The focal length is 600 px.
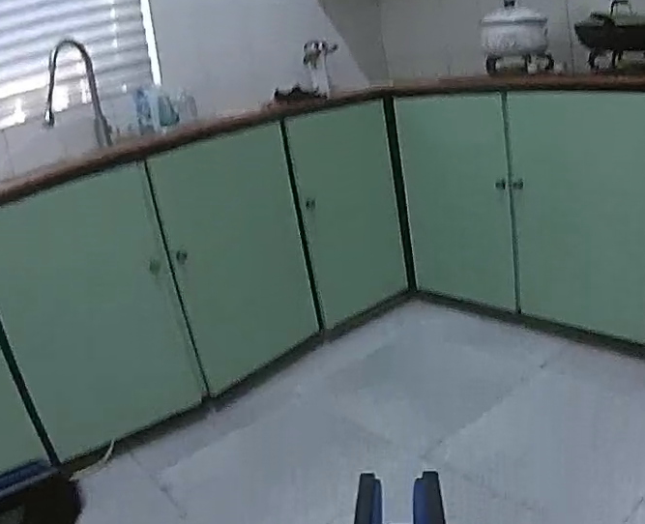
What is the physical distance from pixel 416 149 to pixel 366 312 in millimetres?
617

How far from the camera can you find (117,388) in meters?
1.515

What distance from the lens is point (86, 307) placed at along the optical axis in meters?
1.440

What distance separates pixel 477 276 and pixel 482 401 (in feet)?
1.823

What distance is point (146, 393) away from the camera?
156.3cm

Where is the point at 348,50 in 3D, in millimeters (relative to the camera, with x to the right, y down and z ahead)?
(97, -946, 2539)

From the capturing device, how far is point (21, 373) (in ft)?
4.469

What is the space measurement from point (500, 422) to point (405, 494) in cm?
33.3

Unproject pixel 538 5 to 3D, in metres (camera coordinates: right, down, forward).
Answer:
(0.775, -0.994, 1.993)

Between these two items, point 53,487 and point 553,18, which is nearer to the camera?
point 53,487

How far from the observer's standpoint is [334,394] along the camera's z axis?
5.479ft

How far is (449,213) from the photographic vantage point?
6.388 feet

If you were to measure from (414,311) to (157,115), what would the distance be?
116.7 centimetres

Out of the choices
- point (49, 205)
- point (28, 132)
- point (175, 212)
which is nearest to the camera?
point (49, 205)

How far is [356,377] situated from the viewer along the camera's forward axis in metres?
1.743

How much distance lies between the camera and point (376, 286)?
6.855 feet

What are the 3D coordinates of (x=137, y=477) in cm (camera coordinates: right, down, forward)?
(-49.8, 54.6, 143.6)

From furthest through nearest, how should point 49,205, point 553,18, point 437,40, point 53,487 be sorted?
1. point 437,40
2. point 553,18
3. point 49,205
4. point 53,487

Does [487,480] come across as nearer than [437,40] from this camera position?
Yes

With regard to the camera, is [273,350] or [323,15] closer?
[273,350]

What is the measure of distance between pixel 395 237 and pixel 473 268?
318 millimetres

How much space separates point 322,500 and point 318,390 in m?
0.488

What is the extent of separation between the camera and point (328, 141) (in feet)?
6.144
